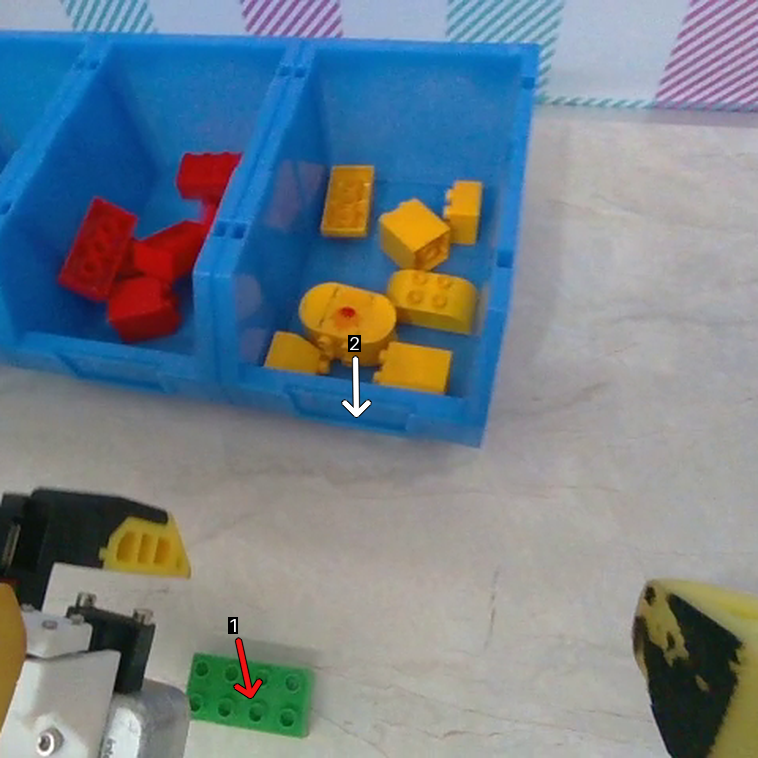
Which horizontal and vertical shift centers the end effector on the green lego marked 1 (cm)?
3.6 cm left, 21.0 cm down
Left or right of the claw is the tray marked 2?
Right
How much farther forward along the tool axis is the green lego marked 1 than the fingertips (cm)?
About 14.3 cm
